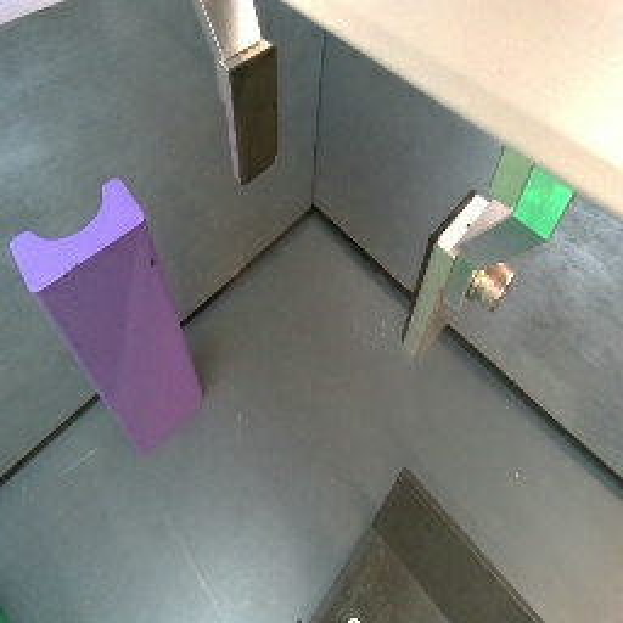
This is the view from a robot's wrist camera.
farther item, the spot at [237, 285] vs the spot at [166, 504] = spot at [237, 285]
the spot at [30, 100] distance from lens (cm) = 28.2
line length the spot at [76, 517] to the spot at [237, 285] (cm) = 19.3
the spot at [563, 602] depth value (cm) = 24.9
